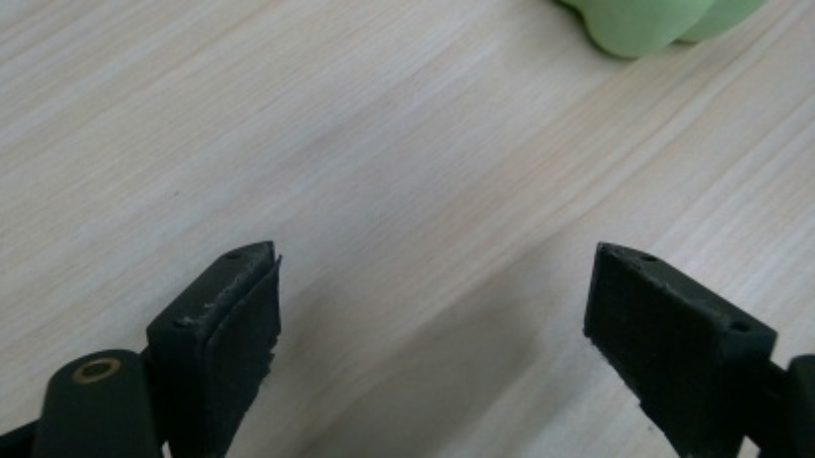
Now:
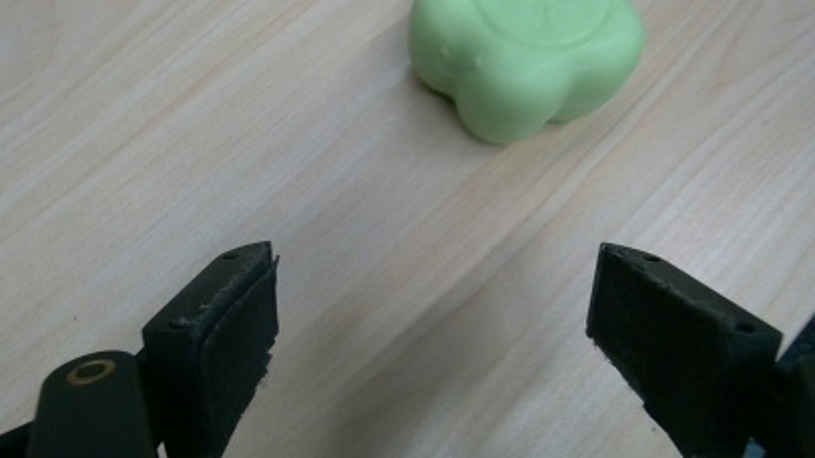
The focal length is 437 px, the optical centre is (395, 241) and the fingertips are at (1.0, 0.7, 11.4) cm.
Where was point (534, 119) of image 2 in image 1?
[675, 26]
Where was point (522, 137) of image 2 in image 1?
[652, 51]
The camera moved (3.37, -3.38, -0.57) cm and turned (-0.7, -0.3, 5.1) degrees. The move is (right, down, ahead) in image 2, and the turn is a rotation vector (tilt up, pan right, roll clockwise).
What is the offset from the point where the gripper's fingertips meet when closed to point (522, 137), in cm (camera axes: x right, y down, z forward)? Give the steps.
Same point in image 1: (652, 51)
Lens distortion: small
Corrected for the turn = (652, 51) rotated by (0.7, 0.3, -5.1) degrees = (638, 22)
Disparity in x = 638 - 522 = 116 px
Pixels from centre = 638 - 395 = 243 px
Depth = (focal length * move right - pixels from centre * move ahead) / disparity = (437 * 3.37 - 243 * (-0.57)) / 116 = (1472.69 - (-138.51)) / 116 = 1611.2 / 116 = 13.9 cm
Right of the camera = (x - centre x) * depth / focal length = (522 - 395) * 13.9 / 437 = 4.0 cm
Down from the camera = (y - centre y) * depth / focal length = (137 - 241) * 13.9 / 437 = -3.3 cm
Offset = (right, down, depth) - fingertips = (4.0, -3.3, 13.9) - (1.0, 0.7, 11.4) = (3.0, -4.0, 2.5) cm
Between the fingers? no
